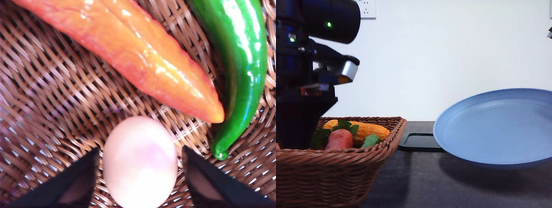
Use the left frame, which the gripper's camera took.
Estimate the distance from the camera to the small pinkish-brown egg at (140, 161). I need it in inches.

About 3.9 in.

How far off is the spot at pixel (99, 70) from whoever took this picture in inches?

About 4.7 in.

Distance from the glossy green chilli at (241, 65) to the small pinkish-brown egg at (140, 161) in inches?

About 2.8 in.

Q: distance between the spot at pixel (94, 197) and the long orange pepper at (134, 56) in inches?

About 4.2 in.

Tell me the distance from the viewpoint to the long orange pepper at (134, 56). I need it in inches.

About 3.6 in.

Calculate the distance from the spot at pixel (5, 83) to the spot at pixel (128, 183). I need it in inches.

About 3.6 in.

